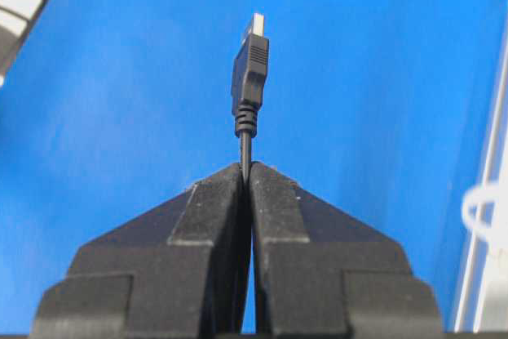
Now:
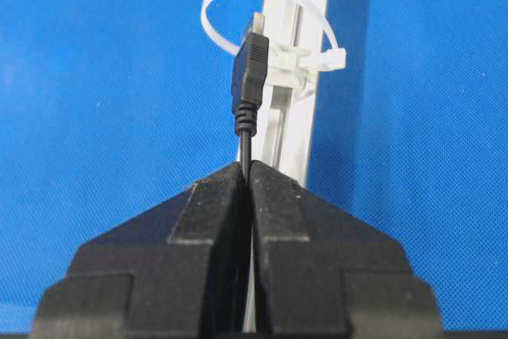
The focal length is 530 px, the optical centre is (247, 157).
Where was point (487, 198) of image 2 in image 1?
out of view
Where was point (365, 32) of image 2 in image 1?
out of view
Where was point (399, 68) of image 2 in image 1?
out of view
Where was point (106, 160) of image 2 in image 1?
hidden
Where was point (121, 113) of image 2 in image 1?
hidden
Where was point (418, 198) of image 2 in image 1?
out of view
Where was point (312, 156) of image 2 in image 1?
out of view
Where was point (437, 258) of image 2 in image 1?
out of view
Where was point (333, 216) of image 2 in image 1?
on the gripper
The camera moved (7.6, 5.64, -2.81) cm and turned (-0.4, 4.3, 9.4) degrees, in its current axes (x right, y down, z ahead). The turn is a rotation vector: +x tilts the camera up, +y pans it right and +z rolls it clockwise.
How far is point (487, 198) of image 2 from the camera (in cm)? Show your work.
Match in image 1: out of view, so can't triangulate
Depth by eye ≈ 23.3 cm
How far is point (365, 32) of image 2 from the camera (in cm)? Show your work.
Match in image 1: out of view, so can't triangulate
Depth by eye ≈ 26.9 cm
